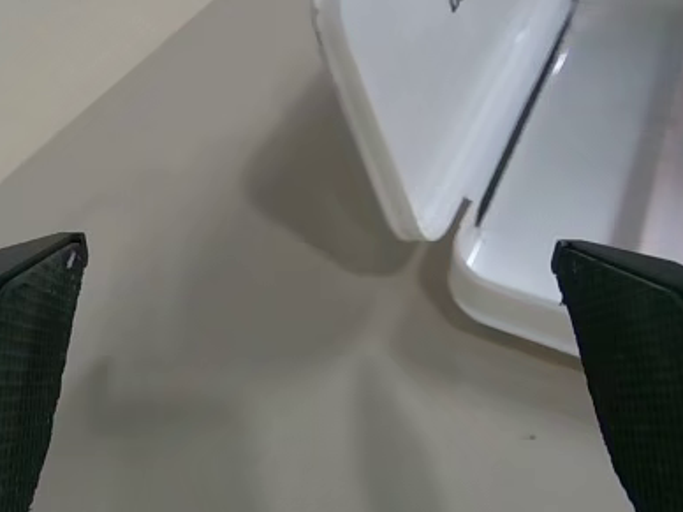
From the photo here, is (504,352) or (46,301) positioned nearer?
(46,301)

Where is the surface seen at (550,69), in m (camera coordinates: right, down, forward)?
(0.079, -0.071, 0.269)

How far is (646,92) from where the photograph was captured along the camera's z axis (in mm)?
259

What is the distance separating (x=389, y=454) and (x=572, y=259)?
8.8 cm

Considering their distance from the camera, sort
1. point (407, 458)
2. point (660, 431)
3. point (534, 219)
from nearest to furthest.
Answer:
1. point (660, 431)
2. point (407, 458)
3. point (534, 219)

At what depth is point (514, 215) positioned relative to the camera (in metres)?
0.221

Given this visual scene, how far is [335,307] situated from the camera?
20.5cm

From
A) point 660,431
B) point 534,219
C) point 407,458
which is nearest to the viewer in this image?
point 660,431

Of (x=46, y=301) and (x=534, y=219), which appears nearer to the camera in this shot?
(x=46, y=301)

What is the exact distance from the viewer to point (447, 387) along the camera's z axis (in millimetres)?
184

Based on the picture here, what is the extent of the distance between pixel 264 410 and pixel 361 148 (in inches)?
2.90

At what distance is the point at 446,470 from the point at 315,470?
31 mm

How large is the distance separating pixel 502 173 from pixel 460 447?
0.098m

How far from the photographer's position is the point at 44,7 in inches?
15.21

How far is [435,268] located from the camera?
0.698 ft

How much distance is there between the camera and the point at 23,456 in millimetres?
76

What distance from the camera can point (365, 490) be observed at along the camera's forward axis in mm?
167

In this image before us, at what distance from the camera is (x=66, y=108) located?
0.310 m

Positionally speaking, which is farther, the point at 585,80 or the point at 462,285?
the point at 585,80

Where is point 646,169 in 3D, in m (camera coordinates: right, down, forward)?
(0.098, -0.028, 0.234)

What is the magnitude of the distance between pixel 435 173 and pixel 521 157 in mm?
42

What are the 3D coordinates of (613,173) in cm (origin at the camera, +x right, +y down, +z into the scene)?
(8.8, -2.7, 23.3)

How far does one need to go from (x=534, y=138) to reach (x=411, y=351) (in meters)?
0.096
